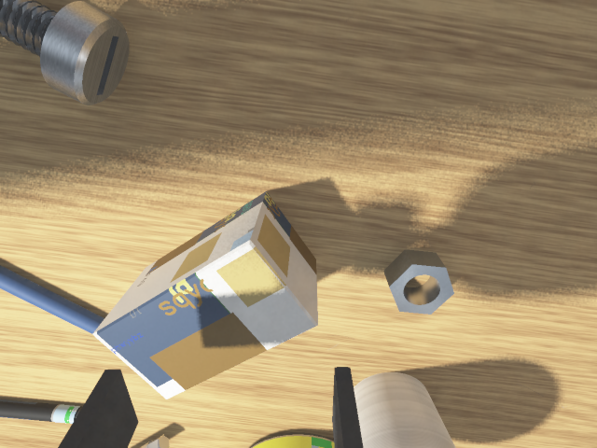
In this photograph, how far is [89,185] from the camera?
0.154m

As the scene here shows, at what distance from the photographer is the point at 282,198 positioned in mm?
154

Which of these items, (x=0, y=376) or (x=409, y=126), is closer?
(x=409, y=126)

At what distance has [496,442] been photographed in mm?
219

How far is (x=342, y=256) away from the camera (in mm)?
166

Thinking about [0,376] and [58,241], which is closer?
[58,241]

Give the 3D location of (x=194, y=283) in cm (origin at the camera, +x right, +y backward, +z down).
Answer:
(-3.5, -11.7, 2.0)

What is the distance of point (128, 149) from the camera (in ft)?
0.482

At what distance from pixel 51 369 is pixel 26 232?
0.295ft

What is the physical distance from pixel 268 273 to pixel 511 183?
0.112 m

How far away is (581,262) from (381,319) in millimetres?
97

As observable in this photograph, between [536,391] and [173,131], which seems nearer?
[173,131]

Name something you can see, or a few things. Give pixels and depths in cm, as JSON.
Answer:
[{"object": "nut", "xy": [424, 292], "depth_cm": 16.6}, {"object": "box", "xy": [215, 301], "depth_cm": 12.0}, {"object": "pen", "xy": [48, 301], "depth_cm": 17.3}]

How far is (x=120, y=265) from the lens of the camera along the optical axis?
17.2cm

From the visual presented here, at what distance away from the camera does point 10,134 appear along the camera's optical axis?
0.478 feet

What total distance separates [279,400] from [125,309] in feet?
0.396

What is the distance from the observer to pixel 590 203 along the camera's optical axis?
15.1 cm

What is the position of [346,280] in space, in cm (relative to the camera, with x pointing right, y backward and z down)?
(2.4, -17.1, 2.8)
